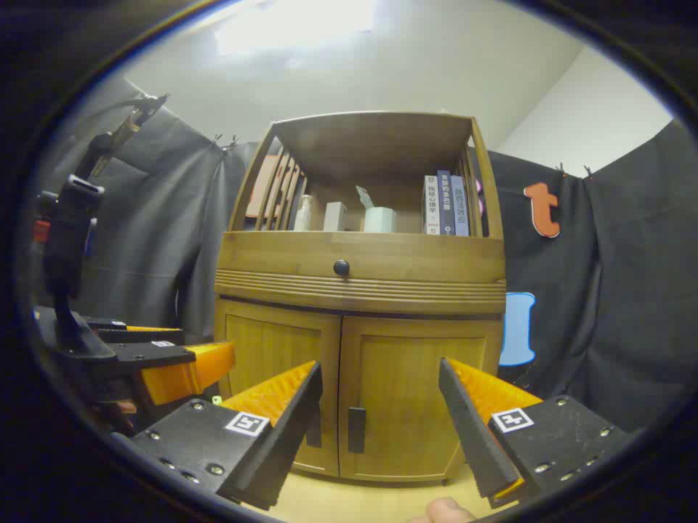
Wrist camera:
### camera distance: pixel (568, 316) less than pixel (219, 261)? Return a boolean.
false

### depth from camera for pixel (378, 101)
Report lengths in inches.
73.4 inches

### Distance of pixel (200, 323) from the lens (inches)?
27.4 inches

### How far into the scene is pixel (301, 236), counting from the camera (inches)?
16.1 inches

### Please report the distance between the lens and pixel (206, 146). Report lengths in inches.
35.2 inches

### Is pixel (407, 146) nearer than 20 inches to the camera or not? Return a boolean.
false

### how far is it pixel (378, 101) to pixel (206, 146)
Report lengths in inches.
72.6 inches

